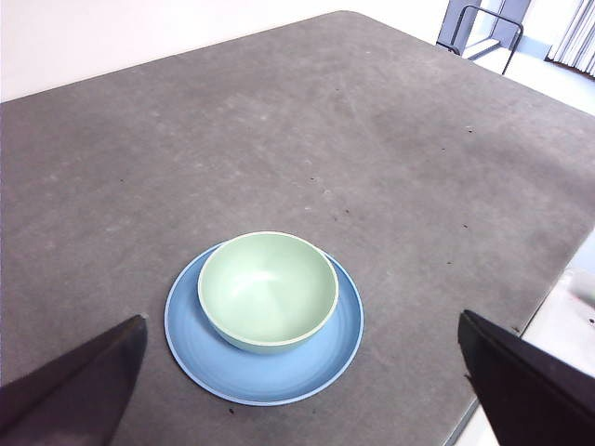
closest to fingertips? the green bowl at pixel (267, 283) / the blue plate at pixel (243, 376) The blue plate
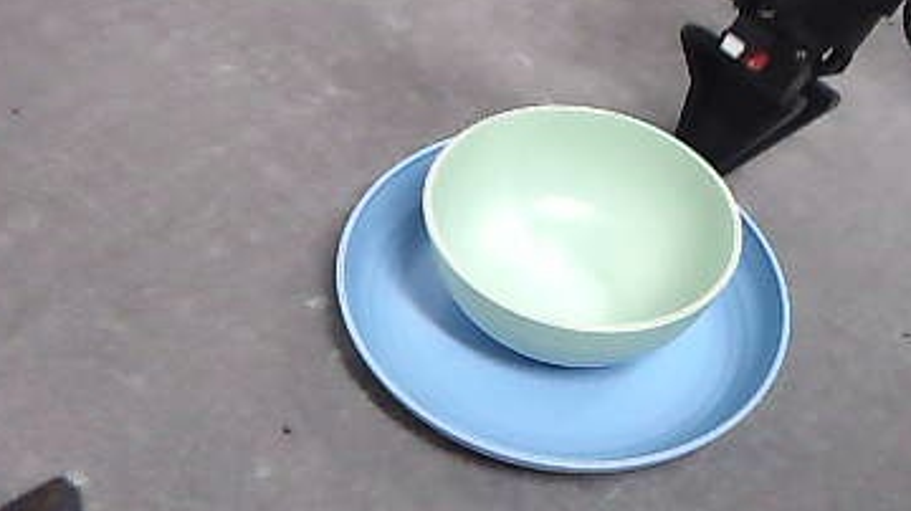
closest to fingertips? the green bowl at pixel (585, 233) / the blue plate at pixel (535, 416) The blue plate
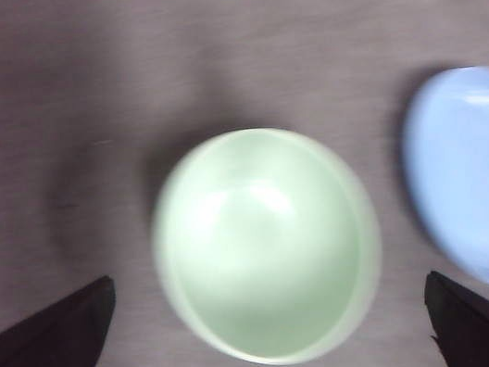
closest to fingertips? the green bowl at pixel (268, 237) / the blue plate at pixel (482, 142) The green bowl
